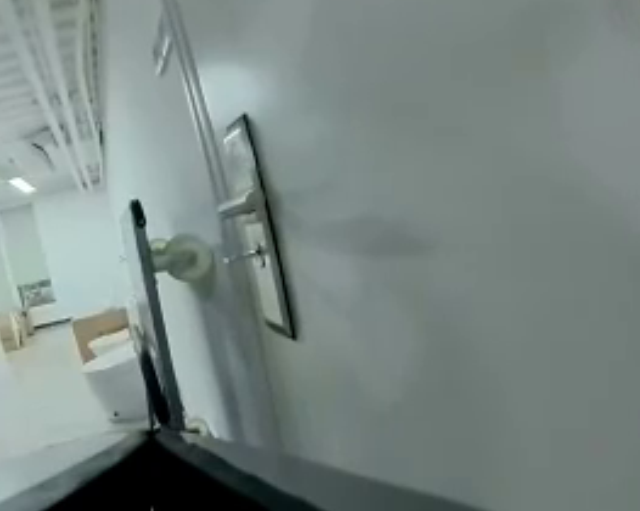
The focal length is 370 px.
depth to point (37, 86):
1.690 metres
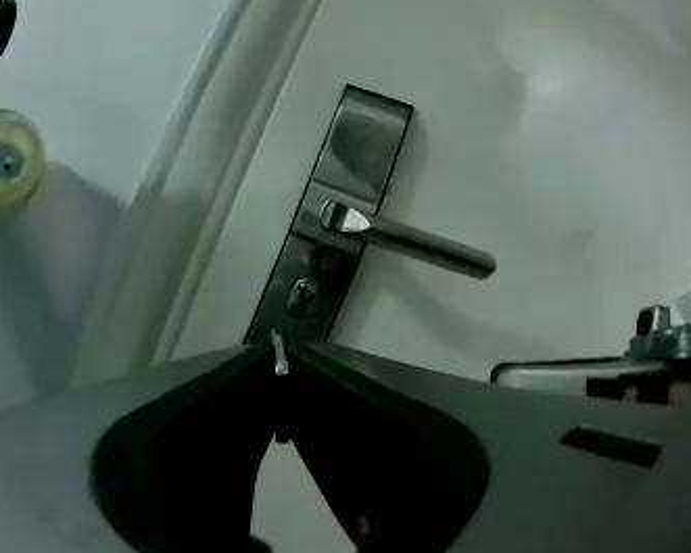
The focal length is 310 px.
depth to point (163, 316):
0.291 metres
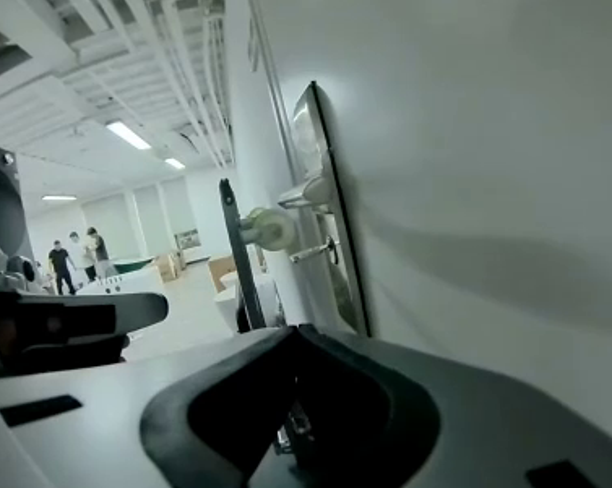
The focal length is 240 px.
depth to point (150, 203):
4.937 metres
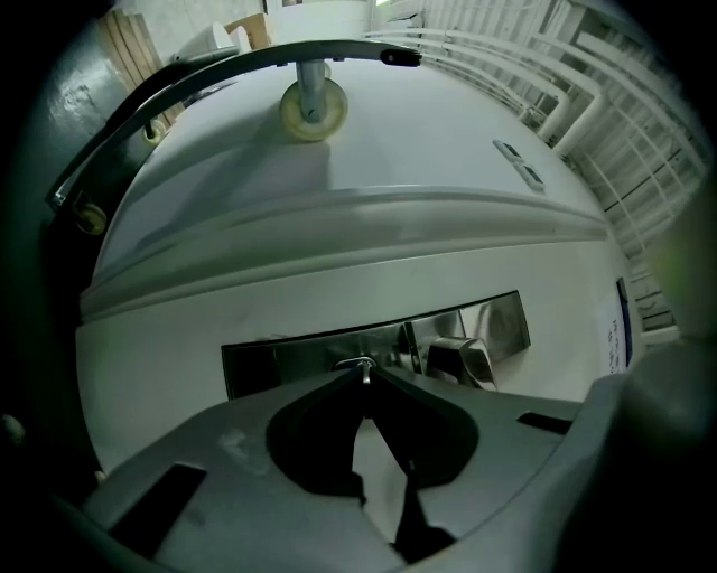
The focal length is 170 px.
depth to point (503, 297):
0.153 metres
